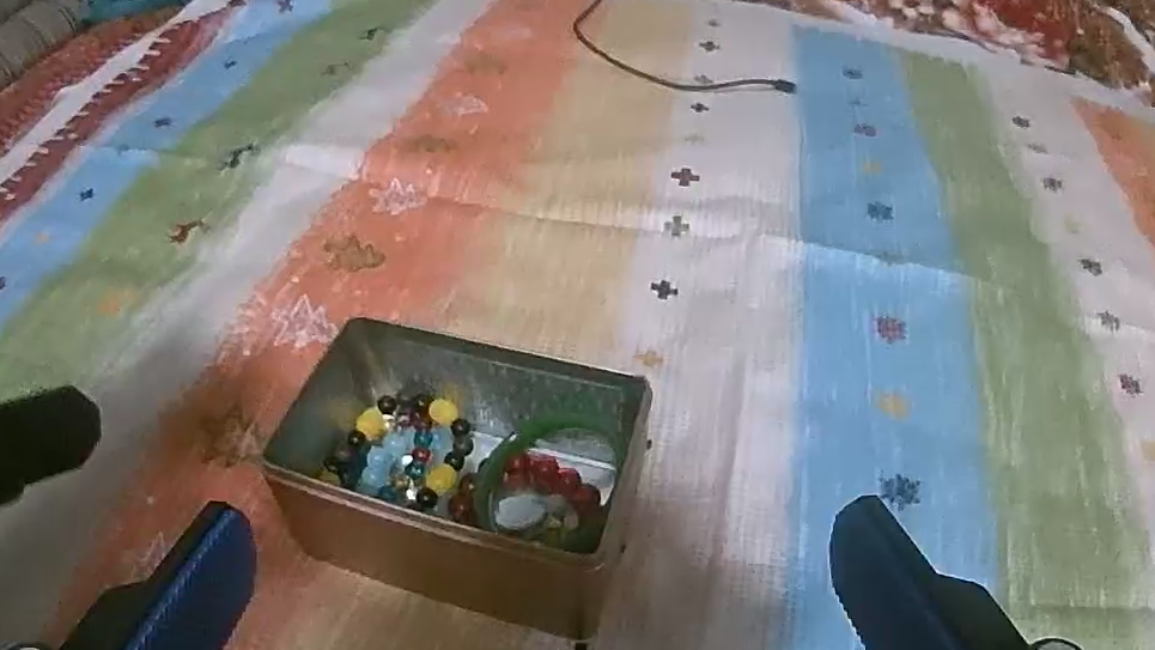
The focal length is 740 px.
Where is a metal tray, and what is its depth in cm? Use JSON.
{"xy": [512, 579], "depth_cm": 26.0}
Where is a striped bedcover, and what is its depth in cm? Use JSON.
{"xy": [985, 293], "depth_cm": 43.3}
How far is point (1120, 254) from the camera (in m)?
0.47
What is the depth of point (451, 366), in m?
0.34
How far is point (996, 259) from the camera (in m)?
0.46
